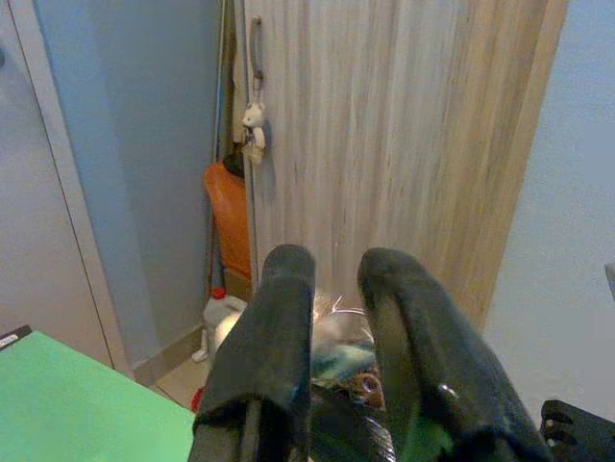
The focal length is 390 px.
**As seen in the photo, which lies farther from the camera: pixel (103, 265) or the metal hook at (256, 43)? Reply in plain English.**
Pixel (103, 265), by depth.

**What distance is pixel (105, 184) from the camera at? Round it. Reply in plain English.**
I'd say 0.93 meters.

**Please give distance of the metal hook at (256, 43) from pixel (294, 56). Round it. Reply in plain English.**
About 0.09 meters, straight-line.

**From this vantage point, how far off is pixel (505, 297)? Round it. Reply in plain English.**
It's about 0.46 meters away.

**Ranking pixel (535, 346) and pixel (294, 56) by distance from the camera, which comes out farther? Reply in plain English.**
Pixel (294, 56) is further.

